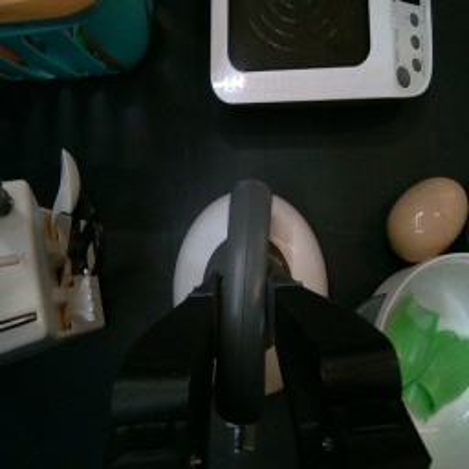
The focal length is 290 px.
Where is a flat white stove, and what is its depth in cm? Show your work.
Position in the image: (321, 50)
Opposite edges: (211, 52), (431, 52)
Size in the image = 431 - 211 = 220 px
Physical size ≈ 17.5 cm
Depth = focal length * physical size / size in the image = 290 * 17.5 / 220 = 23.1 cm
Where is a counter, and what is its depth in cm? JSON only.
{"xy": [165, 138], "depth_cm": 26.4}
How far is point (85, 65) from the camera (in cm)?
24.2
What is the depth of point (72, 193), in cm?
17.6
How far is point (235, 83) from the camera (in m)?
0.23
